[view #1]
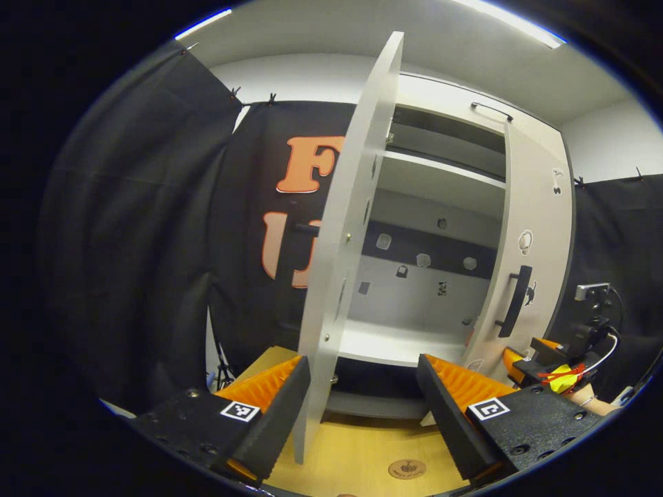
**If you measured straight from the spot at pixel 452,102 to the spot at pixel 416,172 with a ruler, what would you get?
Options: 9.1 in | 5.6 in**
9.1 in

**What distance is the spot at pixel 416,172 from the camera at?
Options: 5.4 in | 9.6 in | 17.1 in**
17.1 in

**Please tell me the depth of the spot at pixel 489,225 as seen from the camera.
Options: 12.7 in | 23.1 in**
23.1 in

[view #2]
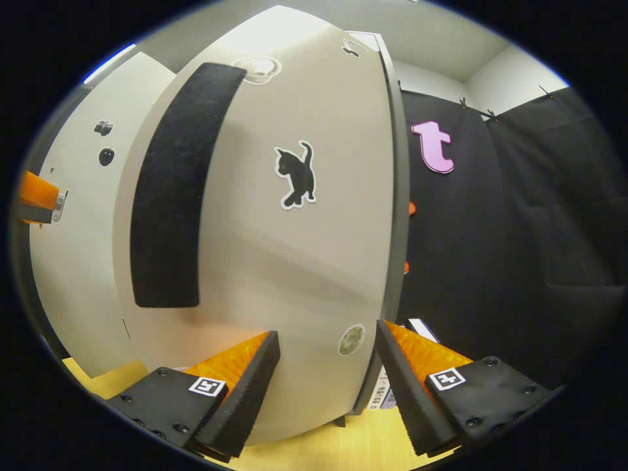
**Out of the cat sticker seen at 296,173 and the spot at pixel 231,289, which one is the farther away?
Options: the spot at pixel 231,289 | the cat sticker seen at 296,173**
the cat sticker seen at 296,173

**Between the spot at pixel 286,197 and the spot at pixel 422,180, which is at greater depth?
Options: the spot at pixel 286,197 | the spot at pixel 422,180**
the spot at pixel 422,180

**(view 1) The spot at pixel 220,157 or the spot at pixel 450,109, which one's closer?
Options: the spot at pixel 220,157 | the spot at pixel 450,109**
the spot at pixel 450,109

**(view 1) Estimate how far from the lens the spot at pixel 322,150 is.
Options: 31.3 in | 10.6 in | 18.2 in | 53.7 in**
31.3 in

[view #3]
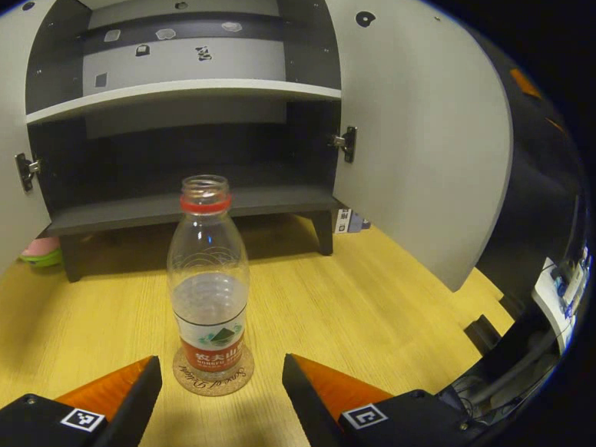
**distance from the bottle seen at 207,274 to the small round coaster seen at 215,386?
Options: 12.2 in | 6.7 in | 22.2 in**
6.7 in

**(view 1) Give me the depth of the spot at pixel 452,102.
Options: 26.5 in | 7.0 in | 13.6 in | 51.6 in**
13.6 in

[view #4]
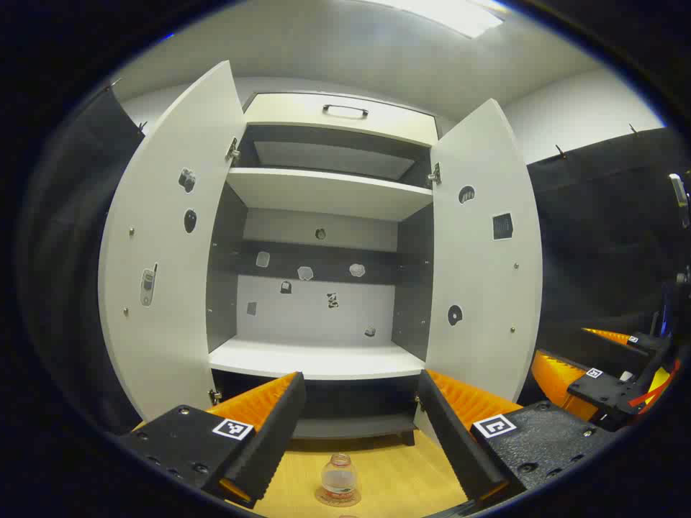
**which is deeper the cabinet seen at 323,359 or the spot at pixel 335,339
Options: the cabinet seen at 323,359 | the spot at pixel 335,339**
the spot at pixel 335,339

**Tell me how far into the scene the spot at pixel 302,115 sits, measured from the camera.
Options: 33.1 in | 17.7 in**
17.7 in

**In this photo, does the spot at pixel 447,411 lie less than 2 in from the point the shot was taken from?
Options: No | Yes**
No

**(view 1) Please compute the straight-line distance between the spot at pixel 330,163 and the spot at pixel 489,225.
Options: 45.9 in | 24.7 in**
24.7 in

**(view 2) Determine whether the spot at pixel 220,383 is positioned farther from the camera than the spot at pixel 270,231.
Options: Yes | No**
No

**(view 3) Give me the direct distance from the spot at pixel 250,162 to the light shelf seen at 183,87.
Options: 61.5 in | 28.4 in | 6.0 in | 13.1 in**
13.1 in

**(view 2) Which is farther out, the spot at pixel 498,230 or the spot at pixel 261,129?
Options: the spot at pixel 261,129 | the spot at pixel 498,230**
the spot at pixel 498,230

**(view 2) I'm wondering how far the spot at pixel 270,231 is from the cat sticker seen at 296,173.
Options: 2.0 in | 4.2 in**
2.0 in

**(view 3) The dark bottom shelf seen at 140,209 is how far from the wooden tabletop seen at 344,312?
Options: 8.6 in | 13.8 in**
13.8 in

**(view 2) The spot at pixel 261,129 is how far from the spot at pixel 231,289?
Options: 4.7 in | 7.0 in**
4.7 in

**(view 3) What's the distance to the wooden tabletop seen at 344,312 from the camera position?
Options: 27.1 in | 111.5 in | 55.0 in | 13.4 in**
13.4 in

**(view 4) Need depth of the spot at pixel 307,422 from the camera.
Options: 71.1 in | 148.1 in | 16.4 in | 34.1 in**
16.4 in

